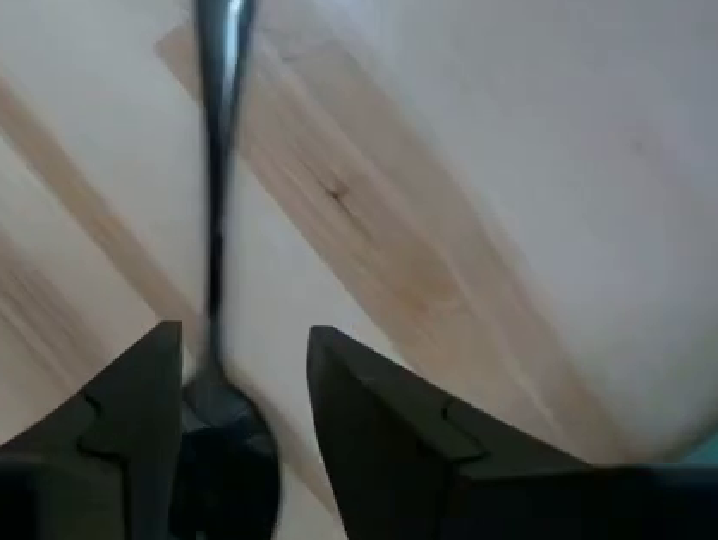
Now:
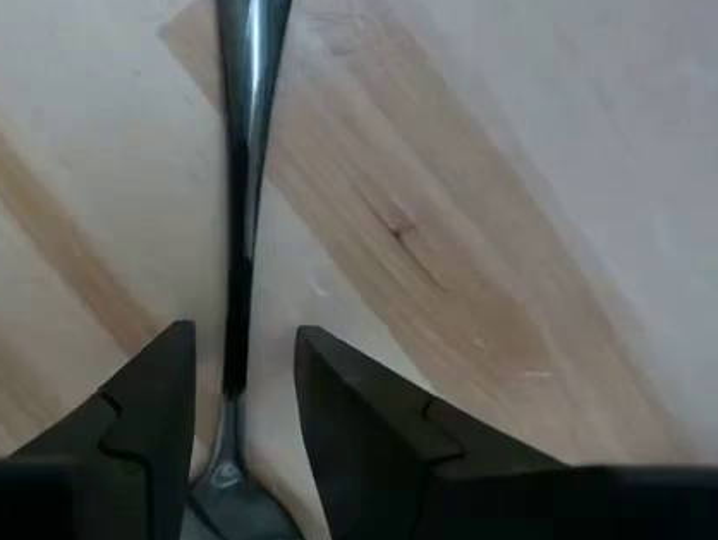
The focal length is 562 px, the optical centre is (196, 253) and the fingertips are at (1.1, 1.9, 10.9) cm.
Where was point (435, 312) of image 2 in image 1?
[366, 254]
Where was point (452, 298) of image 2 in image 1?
[379, 244]
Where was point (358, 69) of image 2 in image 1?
[304, 71]
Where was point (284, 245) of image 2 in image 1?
[249, 204]
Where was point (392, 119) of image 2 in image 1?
[330, 108]
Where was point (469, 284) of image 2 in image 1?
[393, 234]
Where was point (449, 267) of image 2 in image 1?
[376, 221]
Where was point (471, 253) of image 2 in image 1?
[394, 210]
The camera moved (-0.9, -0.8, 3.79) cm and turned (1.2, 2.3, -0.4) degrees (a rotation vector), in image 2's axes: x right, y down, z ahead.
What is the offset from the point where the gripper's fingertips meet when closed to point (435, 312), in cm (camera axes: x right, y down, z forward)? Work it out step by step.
In image 1: (366, 254)
Lens distortion: small
With the camera's turn undone = (366, 254) rotated by (-1.2, -2.3, 0.4) degrees = (342, 267)
Shift in x = 342 - 435 = -93 px
Pixels from centre = 342 - 196 = 146 px
Depth = (focal length * move right - pixels from centre * move ahead) / shift = (562 * (-0.9) - 146 * 3.79) / (-93) = (-505.8 - 553.34) / (-93) = -1059.14 / (-93) = 11.4 cm
Right of the camera = (x - centre x) * depth / focal length = (435 - 196) * 11.4 / 562 = 4.8 cm
Down from the camera = (y - centre y) * depth / focal length = (312 - 253) * 11.4 / 562 = 1.2 cm
From the fingertips = (right, down, depth) - fingertips = (4.8, 1.2, 11.4) - (1.1, 1.9, 10.9) = (3.7, -0.7, 0.5) cm
Between the fingers? maybe
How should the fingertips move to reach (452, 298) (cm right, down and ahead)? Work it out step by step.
In image 1: (379, 244)
Lens distortion: small
With the camera's turn undone = (379, 244) rotated by (-1.2, -2.3, 0.4) degrees = (354, 257)
Shift in x = 354 - 452 = -98 px
Pixels from centre = 354 - 196 = 158 px
Depth = (focal length * move right - pixels from centre * move ahead) / shift = (562 * (-0.9) - 158 * 3.79) / (-98) = (-505.8 - 598.82) / (-98) = -1104.62 / (-98) = 11.3 cm
Right of the camera = (x - centre x) * depth / focal length = (452 - 196) * 11.3 / 562 = 5.1 cm
Down from the camera = (y - centre y) * depth / focal length = (298 - 253) * 11.3 / 562 = 0.9 cm
From the fingertips = (right, down, depth) - fingertips = (5.1, 0.9, 11.3) - (1.1, 1.9, 10.9) = (4.0, -1.0, 0.4) cm
Between the fingers? maybe
